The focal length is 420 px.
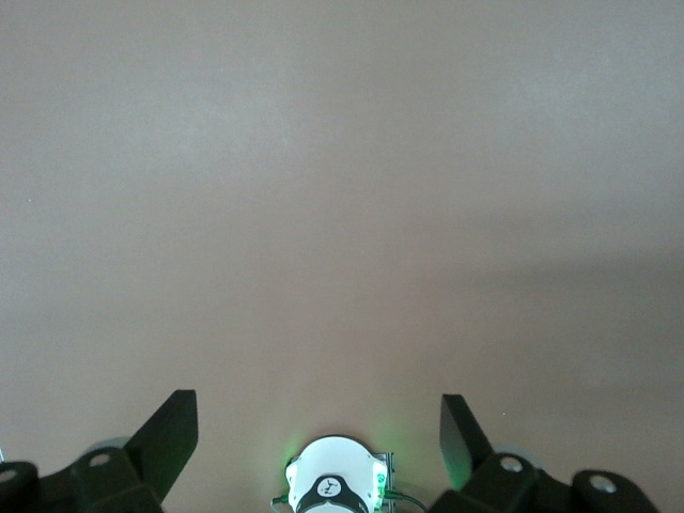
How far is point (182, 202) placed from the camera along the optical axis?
2.188 ft

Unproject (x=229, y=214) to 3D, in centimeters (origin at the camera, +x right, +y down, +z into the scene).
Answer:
(-18.8, -7.6, 66.9)

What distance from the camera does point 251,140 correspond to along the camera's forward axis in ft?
2.099

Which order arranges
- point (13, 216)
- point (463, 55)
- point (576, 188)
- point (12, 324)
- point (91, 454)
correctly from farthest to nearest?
point (12, 324) > point (13, 216) > point (576, 188) > point (463, 55) > point (91, 454)

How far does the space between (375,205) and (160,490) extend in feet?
1.840

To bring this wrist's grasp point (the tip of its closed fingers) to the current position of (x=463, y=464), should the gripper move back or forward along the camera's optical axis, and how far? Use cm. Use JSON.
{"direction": "back", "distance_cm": 4.2}

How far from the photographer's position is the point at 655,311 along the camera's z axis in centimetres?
68.1

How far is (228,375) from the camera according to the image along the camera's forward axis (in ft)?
2.424

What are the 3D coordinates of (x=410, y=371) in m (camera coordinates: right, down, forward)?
(0.114, 0.193, 0.723)

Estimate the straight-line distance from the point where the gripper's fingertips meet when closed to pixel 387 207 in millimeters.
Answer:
520

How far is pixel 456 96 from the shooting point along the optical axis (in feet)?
2.015

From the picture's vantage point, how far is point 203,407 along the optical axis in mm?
756

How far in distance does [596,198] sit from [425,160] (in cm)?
27.4

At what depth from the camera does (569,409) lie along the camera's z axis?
28.70 inches

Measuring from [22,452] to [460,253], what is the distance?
2.958ft

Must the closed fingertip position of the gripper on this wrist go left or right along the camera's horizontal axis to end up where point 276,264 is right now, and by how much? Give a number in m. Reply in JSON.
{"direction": "left", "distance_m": 0.104}

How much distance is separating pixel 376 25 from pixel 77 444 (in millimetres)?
908

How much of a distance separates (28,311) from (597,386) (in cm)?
100.8

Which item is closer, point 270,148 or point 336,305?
point 270,148

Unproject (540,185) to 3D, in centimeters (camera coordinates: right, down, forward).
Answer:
(30.3, -11.8, 64.0)

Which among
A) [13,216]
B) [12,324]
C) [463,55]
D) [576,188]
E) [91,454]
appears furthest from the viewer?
[12,324]

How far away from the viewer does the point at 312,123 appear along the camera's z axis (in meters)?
0.631

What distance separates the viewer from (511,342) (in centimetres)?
70.3

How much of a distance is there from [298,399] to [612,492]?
2.282ft

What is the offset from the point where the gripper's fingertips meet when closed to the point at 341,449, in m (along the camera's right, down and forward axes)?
(0.003, 0.276, 0.576)

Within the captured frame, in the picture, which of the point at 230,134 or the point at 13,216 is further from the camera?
the point at 13,216
